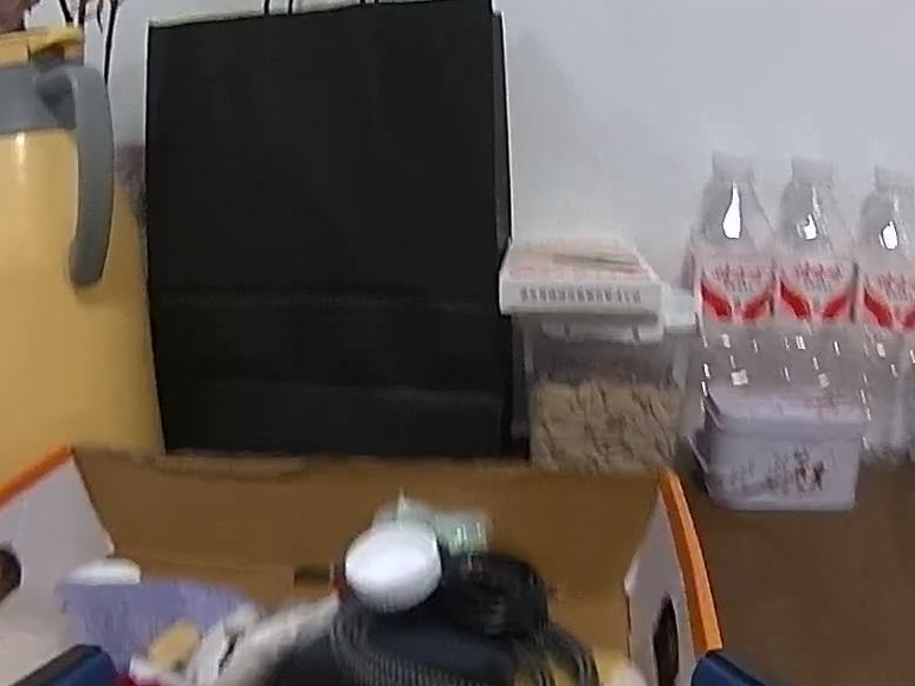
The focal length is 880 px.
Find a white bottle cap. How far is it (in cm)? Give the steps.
Position in the image: (395, 567)
Edge pixels: (343, 567), (441, 567)
Apparent size = 441 - 343 = 98 px
True size ≈ 3.2 cm
Depth = focal length × true size / apparent size = 880 × 3.2 / 98 = 28.7 cm
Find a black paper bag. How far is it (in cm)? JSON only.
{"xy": [330, 156], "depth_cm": 56.5}
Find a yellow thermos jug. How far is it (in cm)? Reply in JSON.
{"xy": [40, 295], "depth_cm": 47.4}
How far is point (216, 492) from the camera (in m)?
0.468
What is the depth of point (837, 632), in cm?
40.0
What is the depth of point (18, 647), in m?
0.343
